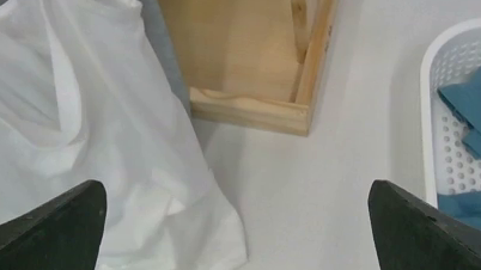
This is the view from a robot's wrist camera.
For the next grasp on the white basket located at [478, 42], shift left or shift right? right
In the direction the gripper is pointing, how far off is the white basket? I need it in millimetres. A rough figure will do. 299
